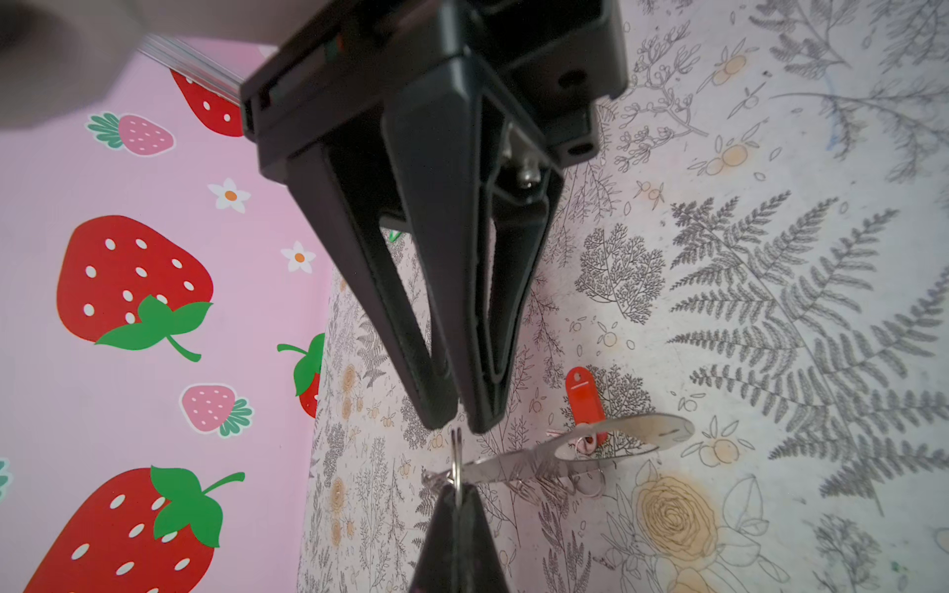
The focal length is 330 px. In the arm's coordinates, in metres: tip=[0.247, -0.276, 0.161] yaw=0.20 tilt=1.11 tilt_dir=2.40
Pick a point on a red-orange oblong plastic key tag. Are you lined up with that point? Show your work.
Red-orange oblong plastic key tag: pixel (582, 396)
Spot straight below the gripper: (663, 469)
Error right in the picture ≈ -0.041 m
Error up in the picture ≈ 0.041 m
Picture right, in the arm's axes = (cos(yaw), sin(yaw)) = (cos(0.20), sin(0.20)) = (0.980, 0.199)
Picture up, in the arm's axes = (-sin(yaw), cos(yaw)) = (-0.199, 0.980)
Move = error right · picture right + error up · picture up = -0.041 · (0.980, 0.199) + 0.041 · (-0.199, 0.980) = (-0.048, 0.032) m
Target = tip + move = (0.247, -0.276) + (-0.048, 0.032) = (0.199, -0.244) m
Distance to move = √((-0.048)² + 0.032²) = 0.058 m
Lined up (within 0.02 m)? 0.058 ≥ 0.02, so no
